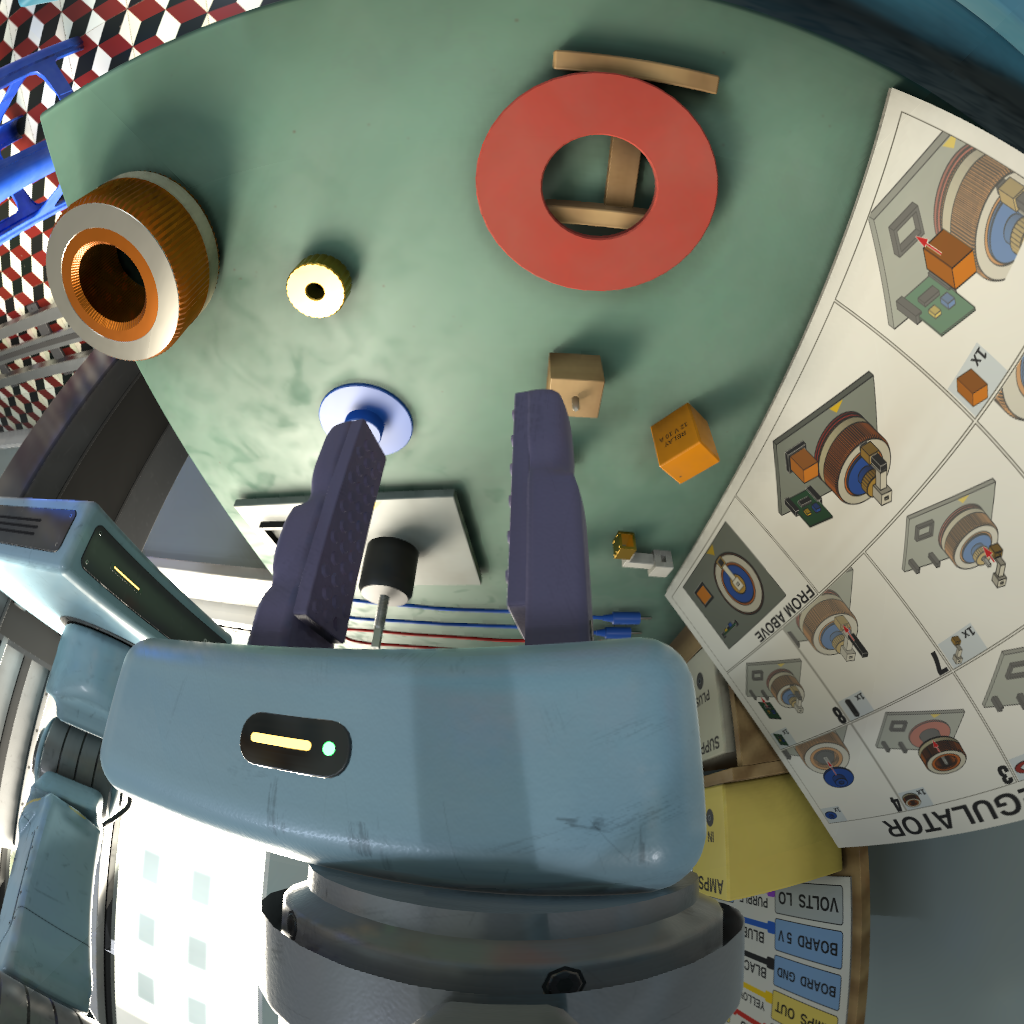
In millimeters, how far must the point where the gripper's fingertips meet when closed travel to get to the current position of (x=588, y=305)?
122

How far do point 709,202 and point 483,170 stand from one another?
88mm

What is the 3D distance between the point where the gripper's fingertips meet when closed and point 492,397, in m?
0.146

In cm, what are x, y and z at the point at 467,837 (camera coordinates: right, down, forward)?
(-0.5, 3.6, 4.5)

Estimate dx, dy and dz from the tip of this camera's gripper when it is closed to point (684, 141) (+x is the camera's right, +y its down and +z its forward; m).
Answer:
(0.061, -0.112, 0.014)

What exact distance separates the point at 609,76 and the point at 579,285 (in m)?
0.090

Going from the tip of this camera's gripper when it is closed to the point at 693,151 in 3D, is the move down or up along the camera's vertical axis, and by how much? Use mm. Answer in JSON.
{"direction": "up", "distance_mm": 110}

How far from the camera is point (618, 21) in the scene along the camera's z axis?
103 mm

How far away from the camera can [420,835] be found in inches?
1.80

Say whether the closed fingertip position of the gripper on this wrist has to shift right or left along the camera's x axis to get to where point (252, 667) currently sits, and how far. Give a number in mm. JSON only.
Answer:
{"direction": "left", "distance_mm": 41}

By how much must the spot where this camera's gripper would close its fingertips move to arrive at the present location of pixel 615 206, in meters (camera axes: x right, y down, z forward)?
(0.040, -0.100, 0.048)

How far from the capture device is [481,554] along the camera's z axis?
1.277 ft

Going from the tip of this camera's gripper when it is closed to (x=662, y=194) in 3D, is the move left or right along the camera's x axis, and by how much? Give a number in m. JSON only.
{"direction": "right", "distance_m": 0.056}

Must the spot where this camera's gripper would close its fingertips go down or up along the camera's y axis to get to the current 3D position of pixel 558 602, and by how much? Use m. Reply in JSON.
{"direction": "down", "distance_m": 0.038}

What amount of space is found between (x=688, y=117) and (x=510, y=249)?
0.292 ft

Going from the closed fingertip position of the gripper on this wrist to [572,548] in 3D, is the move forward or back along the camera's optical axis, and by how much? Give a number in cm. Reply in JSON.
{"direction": "back", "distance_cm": 3.6}

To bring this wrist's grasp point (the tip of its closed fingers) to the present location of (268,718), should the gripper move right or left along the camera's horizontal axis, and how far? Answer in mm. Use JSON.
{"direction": "left", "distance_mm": 36}

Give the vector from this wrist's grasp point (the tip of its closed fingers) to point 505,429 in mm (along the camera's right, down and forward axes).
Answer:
(-5, -25, 159)

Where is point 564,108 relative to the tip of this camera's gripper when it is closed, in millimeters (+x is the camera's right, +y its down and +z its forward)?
(17, -117, 8)

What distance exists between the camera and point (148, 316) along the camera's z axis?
0.536ft
